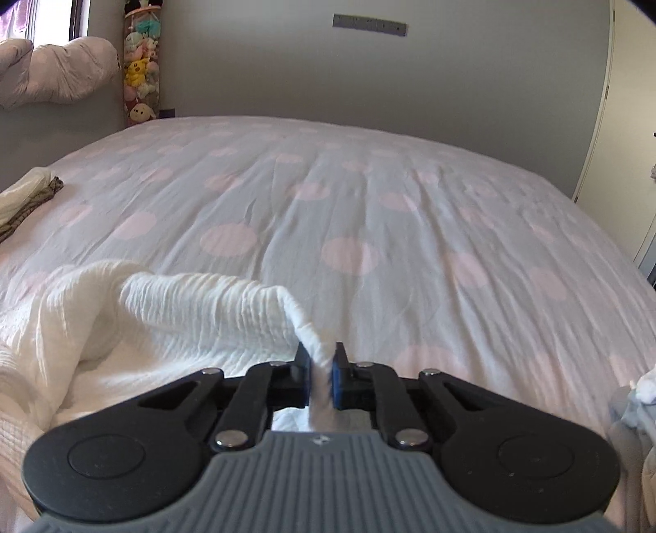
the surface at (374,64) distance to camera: 59 in
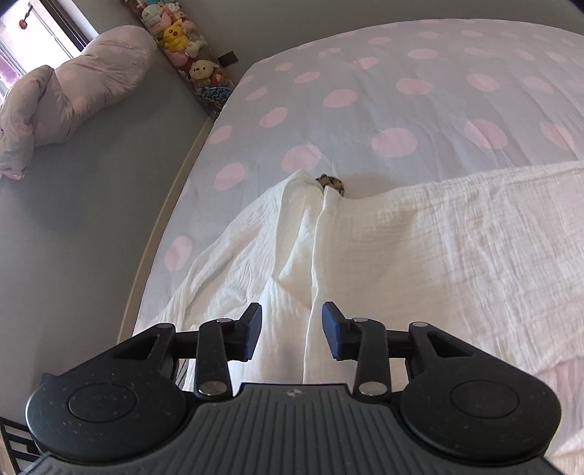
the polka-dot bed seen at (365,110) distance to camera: 17 in
